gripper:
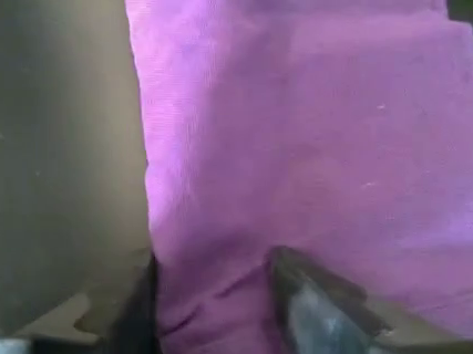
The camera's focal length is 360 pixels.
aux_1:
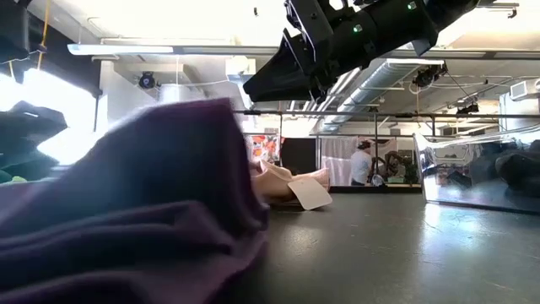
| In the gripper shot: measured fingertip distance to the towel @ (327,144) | 4.8 centimeters |
